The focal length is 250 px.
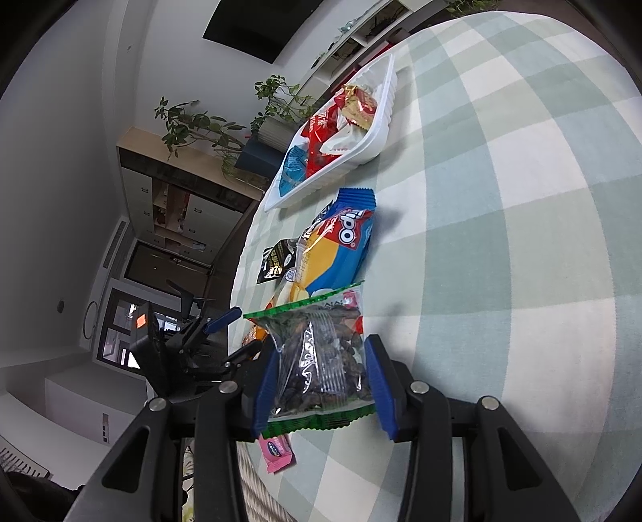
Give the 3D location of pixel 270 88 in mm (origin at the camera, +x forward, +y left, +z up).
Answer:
(1678, 470, 1700)

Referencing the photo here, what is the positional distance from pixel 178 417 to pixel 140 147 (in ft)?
12.642

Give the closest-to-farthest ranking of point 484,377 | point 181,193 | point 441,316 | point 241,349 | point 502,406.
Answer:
point 502,406, point 484,377, point 441,316, point 241,349, point 181,193

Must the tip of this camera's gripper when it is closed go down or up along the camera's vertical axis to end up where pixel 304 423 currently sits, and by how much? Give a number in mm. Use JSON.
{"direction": "down", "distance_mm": 26}

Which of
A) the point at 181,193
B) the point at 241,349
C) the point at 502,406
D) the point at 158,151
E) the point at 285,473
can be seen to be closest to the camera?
the point at 502,406

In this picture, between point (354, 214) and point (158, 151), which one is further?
point (158, 151)

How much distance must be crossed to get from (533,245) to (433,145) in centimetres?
11.2

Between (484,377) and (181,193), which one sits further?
(181,193)

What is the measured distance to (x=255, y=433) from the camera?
0.062 m

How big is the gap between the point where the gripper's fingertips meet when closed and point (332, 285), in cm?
5.5

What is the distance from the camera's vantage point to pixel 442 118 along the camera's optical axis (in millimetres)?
147

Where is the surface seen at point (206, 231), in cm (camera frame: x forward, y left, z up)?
(428.9, 224.1, 90.9)

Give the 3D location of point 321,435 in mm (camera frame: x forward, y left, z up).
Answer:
(147, 1, -110)

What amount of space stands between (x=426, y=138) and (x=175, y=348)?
304 mm

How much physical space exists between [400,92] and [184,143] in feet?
9.930

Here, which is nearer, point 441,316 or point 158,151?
point 441,316

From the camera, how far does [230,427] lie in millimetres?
60

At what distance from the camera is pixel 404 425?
6.1 centimetres

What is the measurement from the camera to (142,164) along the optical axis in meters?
2.618

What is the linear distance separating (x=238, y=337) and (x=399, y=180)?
0.330 m

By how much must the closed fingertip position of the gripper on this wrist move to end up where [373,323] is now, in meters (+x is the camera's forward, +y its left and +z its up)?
(0.024, -0.031, 0.008)

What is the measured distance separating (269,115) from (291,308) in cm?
254.7

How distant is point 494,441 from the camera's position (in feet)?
0.148

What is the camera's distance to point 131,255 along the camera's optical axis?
14.803 feet

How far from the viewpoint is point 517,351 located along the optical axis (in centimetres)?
7.3

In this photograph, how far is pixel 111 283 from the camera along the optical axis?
3621 millimetres

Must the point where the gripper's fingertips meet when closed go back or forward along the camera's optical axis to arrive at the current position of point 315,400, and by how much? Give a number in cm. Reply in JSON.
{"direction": "back", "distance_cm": 3.3}
